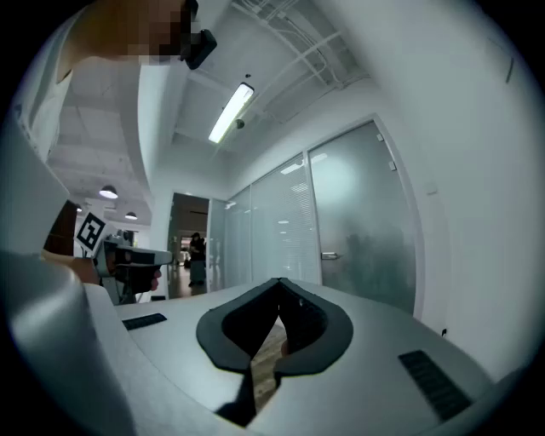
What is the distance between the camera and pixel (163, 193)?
~82.5 inches.
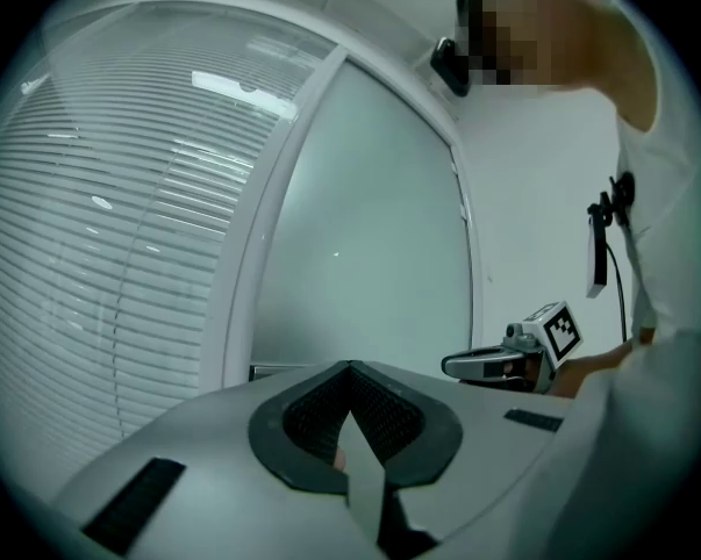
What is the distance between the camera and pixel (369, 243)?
~17.3 inches.
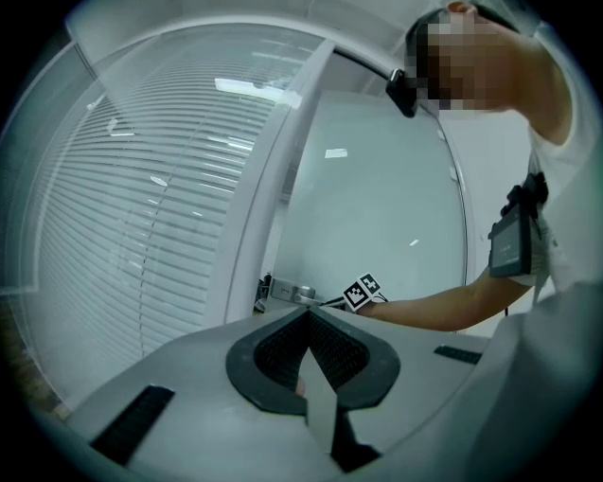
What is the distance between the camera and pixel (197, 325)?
~8.4 inches.
